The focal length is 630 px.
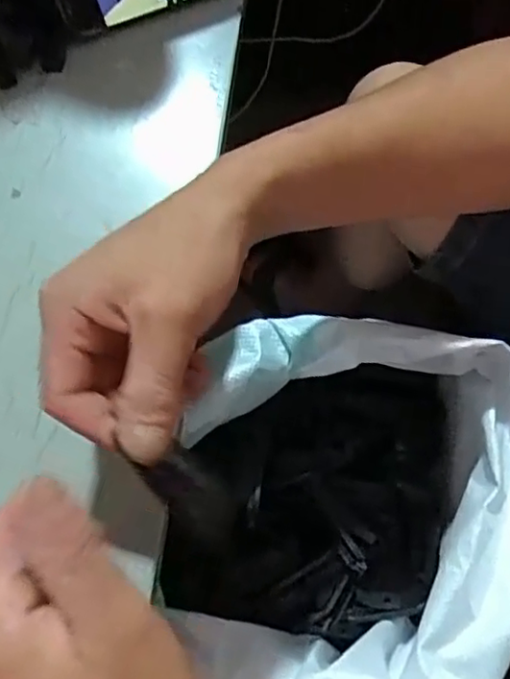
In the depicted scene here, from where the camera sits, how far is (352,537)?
0.462 meters

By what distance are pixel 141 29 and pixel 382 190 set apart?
207mm

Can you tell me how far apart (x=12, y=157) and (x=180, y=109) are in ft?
0.350

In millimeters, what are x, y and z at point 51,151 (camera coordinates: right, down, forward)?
(-125, -116, 385)

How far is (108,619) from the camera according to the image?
23.4 cm

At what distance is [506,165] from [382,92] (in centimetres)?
7.9

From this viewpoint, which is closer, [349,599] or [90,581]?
[90,581]

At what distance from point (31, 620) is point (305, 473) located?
0.279 m

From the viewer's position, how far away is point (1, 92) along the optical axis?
39.8 cm

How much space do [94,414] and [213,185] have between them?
0.379 ft

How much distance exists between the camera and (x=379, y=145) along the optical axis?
31.4cm

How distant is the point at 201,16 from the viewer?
1.344 ft

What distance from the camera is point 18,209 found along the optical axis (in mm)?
376

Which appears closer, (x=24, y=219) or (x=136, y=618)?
(x=136, y=618)

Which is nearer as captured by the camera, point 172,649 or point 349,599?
point 172,649

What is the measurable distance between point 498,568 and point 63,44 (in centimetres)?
44.3

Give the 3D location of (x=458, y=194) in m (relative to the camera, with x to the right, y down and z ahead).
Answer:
(0.115, -0.082, 0.343)

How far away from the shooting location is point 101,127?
1.270 ft

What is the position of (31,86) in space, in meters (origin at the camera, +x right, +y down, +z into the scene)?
(-0.144, -0.163, 0.399)

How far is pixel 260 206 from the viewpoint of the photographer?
29.6 cm

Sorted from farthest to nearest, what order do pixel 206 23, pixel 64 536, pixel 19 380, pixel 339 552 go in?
1. pixel 339 552
2. pixel 206 23
3. pixel 19 380
4. pixel 64 536

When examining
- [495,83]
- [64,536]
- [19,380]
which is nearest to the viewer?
[64,536]

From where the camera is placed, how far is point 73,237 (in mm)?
371
